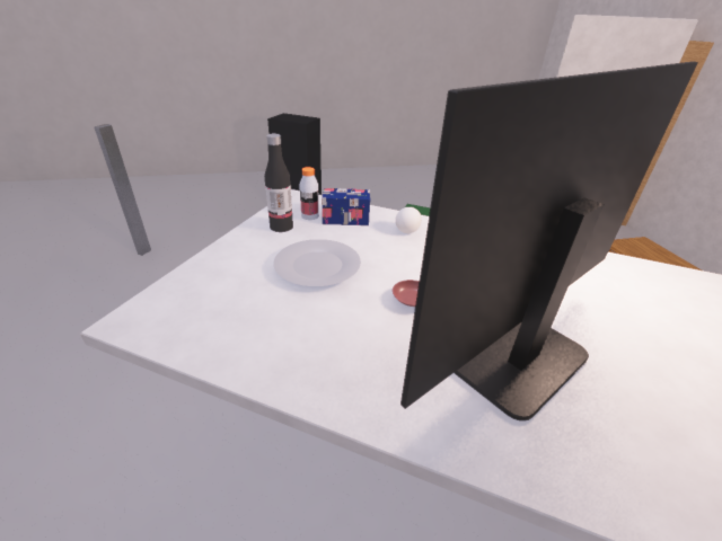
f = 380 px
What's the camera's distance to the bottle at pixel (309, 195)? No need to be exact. That's 39 inches.
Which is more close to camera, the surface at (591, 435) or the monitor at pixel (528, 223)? The monitor at pixel (528, 223) is in front.
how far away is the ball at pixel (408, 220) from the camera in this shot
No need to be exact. About 37 inches.
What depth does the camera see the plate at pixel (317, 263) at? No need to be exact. Looks like 33 inches.
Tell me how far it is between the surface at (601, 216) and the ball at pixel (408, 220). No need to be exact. It's about 17 inches.
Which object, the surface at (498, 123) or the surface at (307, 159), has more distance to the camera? The surface at (307, 159) is further away.
